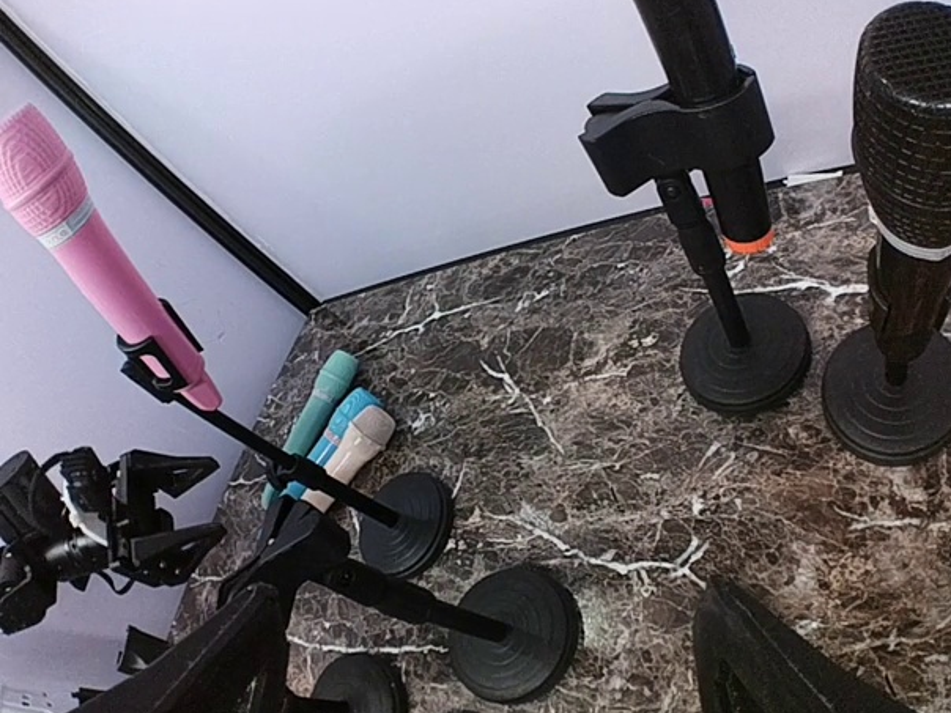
Q: Claim one: the pink microphone @ column 43, row 191 sits left of the black microphone @ column 887, row 375. Claim two: the pink microphone @ column 43, row 191 sits right of the black microphone @ column 887, row 375. Which claim is true, the second claim or the first claim?
A) the second claim
B) the first claim
A: B
Q: After turning the image 90 degrees clockwise, is the black microphone @ column 887, row 375 below or above the pink microphone @ column 43, row 191?
A) below
B) above
A: A
Q: If the black microphone @ column 887, row 375 were put where the pink microphone @ column 43, row 191 is and the pink microphone @ column 43, row 191 where the black microphone @ column 887, row 375 is, would the pink microphone @ column 43, row 191 be moving away from the camera?
A) no
B) yes
A: B
